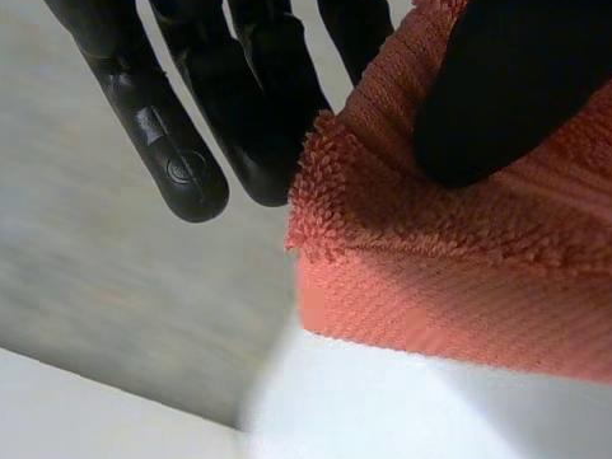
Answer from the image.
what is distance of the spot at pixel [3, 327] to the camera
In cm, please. 57.1
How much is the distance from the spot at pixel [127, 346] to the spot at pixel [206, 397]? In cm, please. 12.0
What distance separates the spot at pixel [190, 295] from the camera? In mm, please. 613
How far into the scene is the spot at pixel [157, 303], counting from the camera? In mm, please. 606
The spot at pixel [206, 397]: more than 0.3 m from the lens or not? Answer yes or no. yes
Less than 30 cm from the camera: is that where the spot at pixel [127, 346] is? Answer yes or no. no
